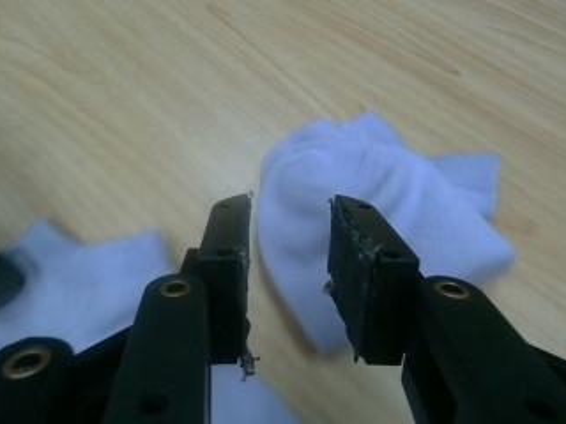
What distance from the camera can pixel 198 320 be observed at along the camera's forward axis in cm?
6.0

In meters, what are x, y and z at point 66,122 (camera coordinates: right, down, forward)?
(-0.111, -0.046, 0.188)

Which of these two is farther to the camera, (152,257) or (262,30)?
(262,30)

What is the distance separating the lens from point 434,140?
0.198 meters

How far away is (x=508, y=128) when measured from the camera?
20.5 centimetres

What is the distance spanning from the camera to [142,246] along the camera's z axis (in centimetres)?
14.8

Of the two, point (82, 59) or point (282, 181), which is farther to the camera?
point (82, 59)

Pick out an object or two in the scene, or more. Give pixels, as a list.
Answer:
- crumpled sock [382, 204]

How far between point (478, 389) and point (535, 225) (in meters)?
0.158

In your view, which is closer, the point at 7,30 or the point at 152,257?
the point at 152,257

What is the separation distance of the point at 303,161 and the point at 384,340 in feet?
0.348

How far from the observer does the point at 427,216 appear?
0.155m

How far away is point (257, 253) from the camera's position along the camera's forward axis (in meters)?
0.164

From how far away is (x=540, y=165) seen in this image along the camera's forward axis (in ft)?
0.642

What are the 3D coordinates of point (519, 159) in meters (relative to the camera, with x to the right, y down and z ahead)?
(0.115, -0.025, 0.196)

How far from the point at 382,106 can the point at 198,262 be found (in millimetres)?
163

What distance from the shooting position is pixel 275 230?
0.520 feet

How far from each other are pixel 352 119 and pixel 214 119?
7.1 centimetres
